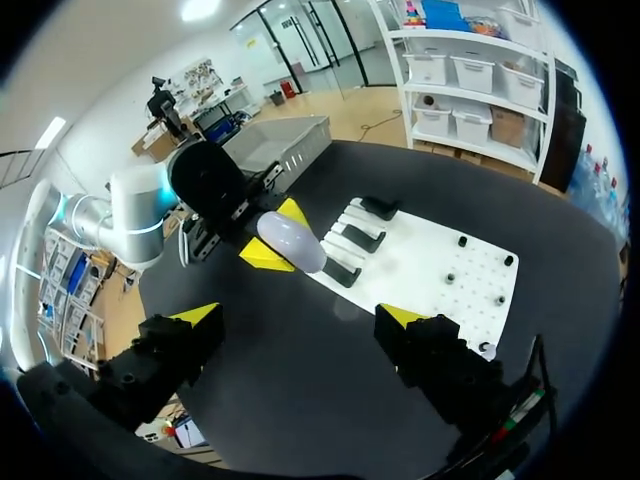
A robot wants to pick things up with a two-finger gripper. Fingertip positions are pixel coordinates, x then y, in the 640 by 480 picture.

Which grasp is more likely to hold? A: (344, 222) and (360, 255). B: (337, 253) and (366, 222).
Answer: B

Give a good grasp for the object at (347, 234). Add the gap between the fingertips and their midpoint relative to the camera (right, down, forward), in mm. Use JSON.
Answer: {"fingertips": [[357, 254], [371, 232]], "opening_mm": 41, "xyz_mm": [81, 14, 292]}

